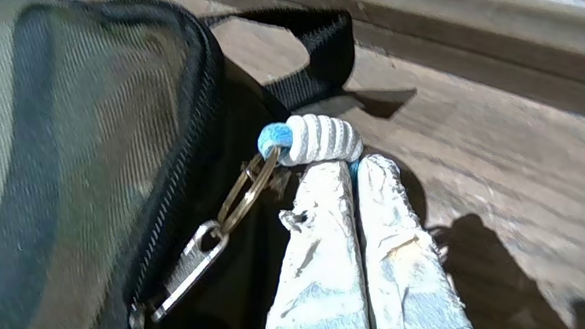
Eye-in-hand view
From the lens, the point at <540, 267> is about 19.9 cm away.
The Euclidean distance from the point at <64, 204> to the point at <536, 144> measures 21.0 cm.
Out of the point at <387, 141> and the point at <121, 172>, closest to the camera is the point at <121, 172>.
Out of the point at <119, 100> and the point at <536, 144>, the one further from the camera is the point at <536, 144>.
